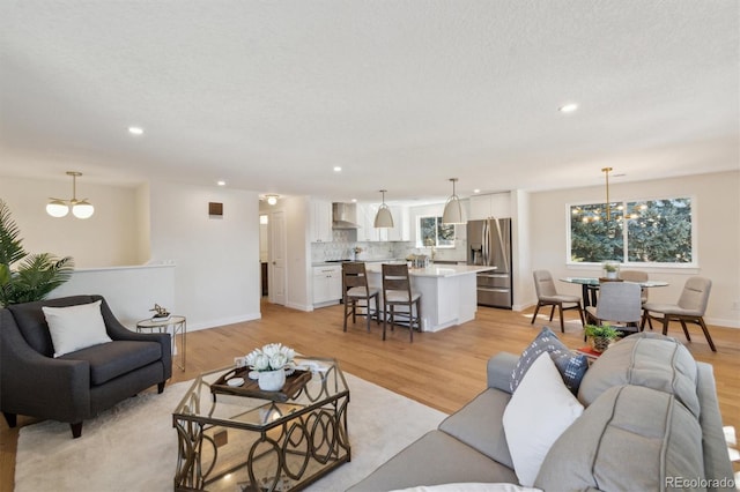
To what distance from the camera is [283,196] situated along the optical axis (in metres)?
7.13

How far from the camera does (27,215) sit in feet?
15.4

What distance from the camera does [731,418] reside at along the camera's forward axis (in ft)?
8.17

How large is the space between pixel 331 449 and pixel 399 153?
2.77m

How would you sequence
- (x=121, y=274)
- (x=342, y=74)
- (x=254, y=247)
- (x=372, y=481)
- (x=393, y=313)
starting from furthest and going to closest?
1. (x=254, y=247)
2. (x=393, y=313)
3. (x=121, y=274)
4. (x=342, y=74)
5. (x=372, y=481)

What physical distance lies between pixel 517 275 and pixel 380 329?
121 inches

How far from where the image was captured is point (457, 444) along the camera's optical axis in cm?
151

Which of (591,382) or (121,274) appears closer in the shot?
(591,382)

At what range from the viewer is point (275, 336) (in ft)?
16.3

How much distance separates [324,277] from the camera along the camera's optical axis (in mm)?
7242

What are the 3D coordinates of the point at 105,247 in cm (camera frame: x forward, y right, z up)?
(534, -418, -3)

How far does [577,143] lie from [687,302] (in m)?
2.72

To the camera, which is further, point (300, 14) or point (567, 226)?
point (567, 226)

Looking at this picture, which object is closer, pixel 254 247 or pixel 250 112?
pixel 250 112

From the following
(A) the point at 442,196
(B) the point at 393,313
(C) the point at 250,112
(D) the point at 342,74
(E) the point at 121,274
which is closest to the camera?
(D) the point at 342,74

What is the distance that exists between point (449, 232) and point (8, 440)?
7603 millimetres

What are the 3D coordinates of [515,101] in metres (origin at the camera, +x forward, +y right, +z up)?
(2.32, 1.00, 1.00)

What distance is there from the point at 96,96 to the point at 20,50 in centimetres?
52

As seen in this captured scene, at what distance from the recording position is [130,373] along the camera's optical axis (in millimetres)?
2766

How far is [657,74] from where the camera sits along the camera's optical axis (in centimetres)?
198

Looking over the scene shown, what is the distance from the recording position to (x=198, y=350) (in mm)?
4340

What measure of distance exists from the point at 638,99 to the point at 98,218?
6777 millimetres

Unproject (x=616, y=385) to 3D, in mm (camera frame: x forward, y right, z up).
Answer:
(1236, 903, -510)
